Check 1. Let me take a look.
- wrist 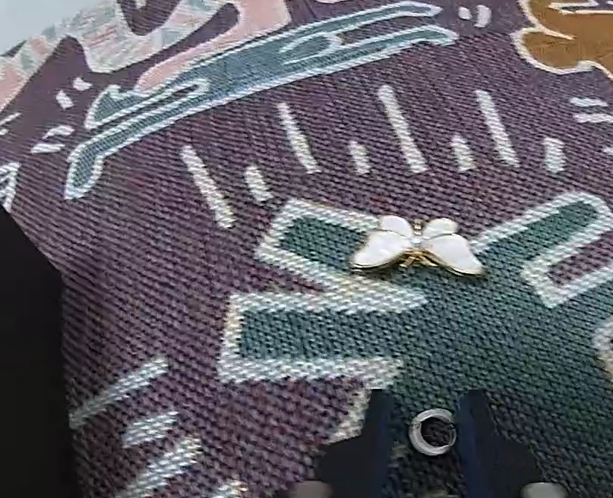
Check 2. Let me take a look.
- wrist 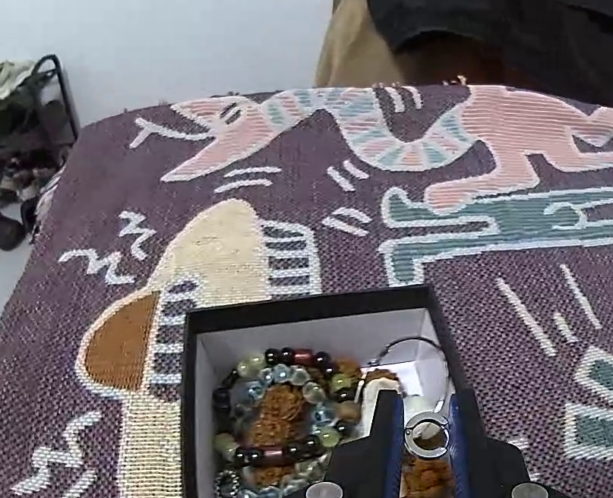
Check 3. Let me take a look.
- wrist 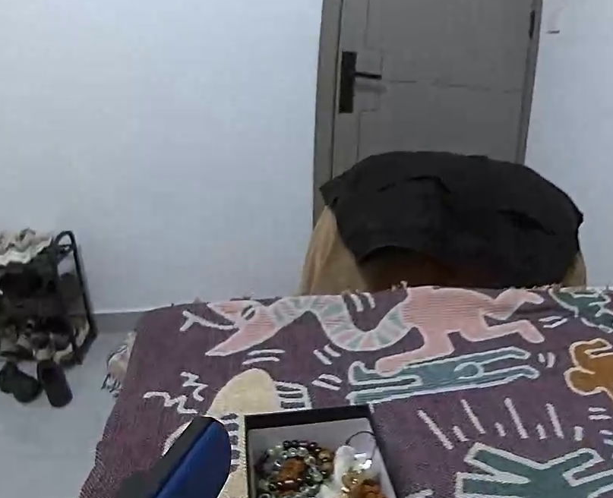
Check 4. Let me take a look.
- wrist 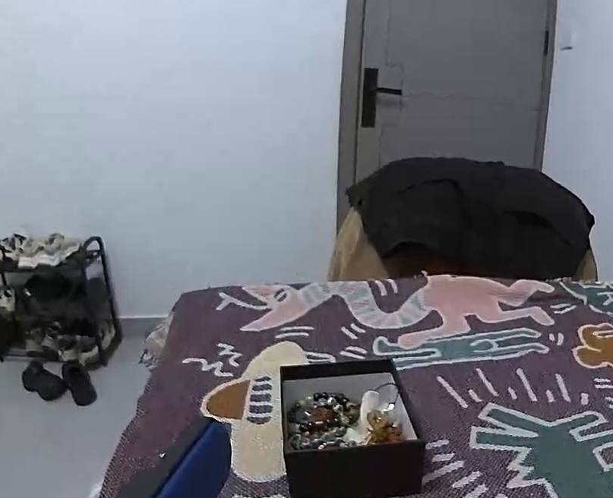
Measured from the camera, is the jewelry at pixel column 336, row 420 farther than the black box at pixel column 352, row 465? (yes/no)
Yes.

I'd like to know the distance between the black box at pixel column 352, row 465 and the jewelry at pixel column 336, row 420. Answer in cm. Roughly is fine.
Approximately 8 cm.

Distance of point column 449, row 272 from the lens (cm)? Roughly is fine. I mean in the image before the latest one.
It's 82 cm away.

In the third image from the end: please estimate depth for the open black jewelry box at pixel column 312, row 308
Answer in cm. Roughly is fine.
Estimated at 19 cm.

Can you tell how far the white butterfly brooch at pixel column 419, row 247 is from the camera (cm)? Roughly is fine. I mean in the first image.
It's roughly 15 cm from the lens.

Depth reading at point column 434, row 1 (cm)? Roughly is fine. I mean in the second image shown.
I'd estimate 50 cm.

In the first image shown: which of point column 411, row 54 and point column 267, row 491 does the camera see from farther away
Point column 411, row 54, it's more distant.

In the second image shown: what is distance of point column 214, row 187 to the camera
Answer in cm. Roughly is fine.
35 cm from the camera.

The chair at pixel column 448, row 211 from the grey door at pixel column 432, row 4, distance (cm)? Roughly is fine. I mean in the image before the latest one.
It comes to 120 cm.

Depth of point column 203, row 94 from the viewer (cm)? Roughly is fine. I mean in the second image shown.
Point column 203, row 94 sits about 168 cm away.

